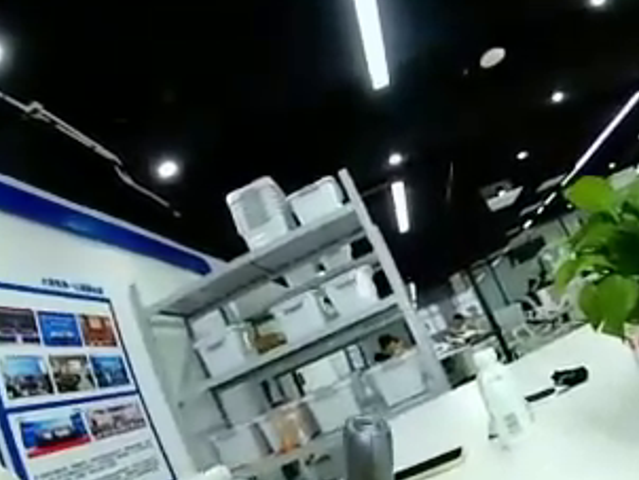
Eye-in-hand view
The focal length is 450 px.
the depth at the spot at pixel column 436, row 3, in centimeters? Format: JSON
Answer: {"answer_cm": 269.9}
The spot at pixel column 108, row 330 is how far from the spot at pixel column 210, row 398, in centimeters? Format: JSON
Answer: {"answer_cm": 97.0}
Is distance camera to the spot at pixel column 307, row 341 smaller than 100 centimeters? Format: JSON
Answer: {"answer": false}
